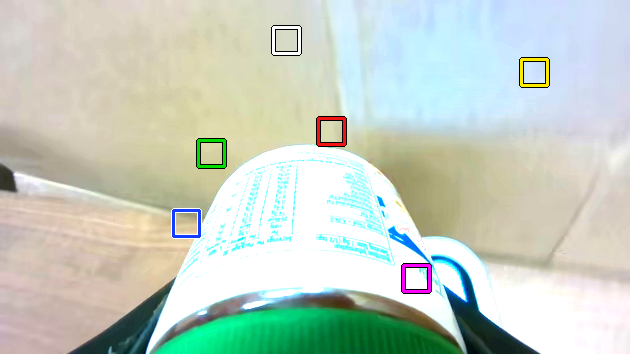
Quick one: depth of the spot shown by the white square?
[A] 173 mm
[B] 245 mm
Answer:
A
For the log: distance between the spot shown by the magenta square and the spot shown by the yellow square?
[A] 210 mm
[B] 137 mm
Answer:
B
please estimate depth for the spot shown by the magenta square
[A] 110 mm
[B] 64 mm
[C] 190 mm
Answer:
B
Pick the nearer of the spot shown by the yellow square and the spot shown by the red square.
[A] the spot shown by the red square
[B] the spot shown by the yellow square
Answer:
B
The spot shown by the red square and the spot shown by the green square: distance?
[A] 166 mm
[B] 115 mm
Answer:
B
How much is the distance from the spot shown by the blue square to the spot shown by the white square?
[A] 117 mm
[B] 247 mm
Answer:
B
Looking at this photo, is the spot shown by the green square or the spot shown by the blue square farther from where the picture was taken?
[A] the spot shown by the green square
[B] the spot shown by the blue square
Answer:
B
